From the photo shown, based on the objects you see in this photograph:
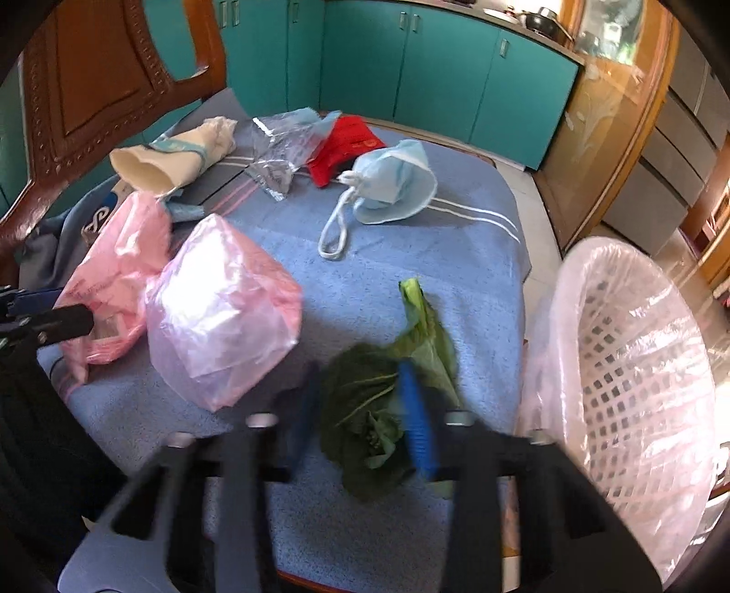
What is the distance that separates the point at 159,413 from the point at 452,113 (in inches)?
61.45

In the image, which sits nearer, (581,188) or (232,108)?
(232,108)

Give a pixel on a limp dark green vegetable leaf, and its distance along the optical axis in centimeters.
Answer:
(365, 411), 11.7 centimeters

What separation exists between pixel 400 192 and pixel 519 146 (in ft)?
4.823

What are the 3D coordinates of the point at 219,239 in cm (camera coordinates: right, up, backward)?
(-4.8, 1.9, -8.6)

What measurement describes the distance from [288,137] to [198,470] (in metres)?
0.227

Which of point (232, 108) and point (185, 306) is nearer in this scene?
point (185, 306)

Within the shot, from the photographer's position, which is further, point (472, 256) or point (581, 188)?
point (581, 188)

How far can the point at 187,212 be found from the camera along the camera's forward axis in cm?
18.5

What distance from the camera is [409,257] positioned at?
17.9 cm

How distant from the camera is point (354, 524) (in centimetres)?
8.9

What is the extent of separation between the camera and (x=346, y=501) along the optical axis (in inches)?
3.76

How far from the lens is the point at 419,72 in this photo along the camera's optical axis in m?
1.031

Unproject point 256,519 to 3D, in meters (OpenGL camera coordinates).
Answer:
(-0.022, -0.047, -0.042)

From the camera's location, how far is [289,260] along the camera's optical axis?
0.172 meters

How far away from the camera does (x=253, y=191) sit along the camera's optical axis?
219 mm

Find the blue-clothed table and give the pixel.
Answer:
(456, 237)

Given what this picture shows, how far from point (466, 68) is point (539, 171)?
27.00 inches

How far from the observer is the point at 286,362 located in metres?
0.133
